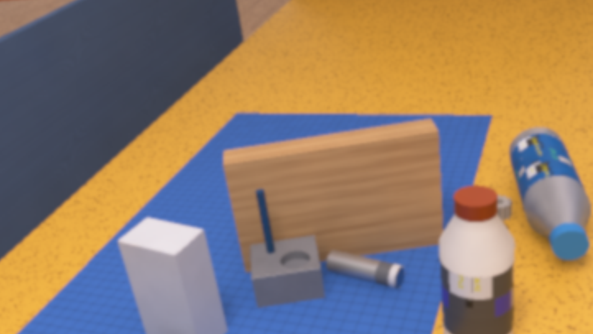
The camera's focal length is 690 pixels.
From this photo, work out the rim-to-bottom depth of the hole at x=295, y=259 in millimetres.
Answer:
~9 mm
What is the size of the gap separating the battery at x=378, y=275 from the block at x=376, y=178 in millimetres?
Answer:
~8 mm
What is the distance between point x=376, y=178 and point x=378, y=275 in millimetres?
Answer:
~89 mm
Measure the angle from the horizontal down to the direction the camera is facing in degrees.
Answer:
~27°
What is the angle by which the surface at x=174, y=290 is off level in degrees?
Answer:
~89°
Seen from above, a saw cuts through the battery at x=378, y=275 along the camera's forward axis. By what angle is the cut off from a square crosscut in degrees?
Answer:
~31°
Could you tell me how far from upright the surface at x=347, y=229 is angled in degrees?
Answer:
~0°
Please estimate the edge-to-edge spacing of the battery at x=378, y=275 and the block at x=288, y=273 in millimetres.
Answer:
~6 mm
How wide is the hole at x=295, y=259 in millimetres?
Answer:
~27 mm
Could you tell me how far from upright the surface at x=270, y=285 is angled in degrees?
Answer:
~1°
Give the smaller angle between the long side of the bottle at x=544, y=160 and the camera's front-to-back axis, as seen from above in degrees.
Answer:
~12°
